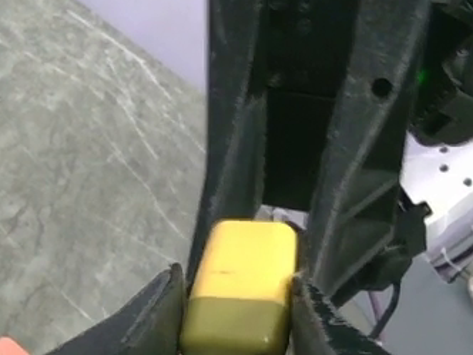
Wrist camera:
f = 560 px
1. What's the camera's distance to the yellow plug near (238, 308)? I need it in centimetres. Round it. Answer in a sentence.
I'd say 14 cm.
